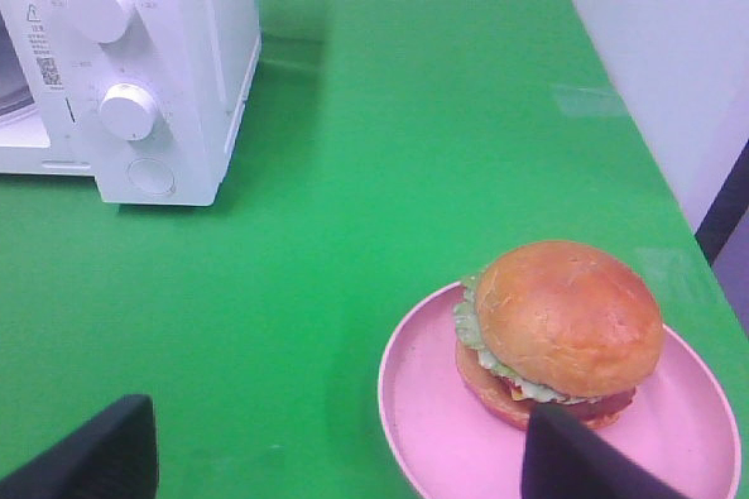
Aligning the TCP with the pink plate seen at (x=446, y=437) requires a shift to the right.
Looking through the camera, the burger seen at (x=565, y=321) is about 0.341 meters away.
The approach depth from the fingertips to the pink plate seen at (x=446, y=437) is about 0.219 meters.
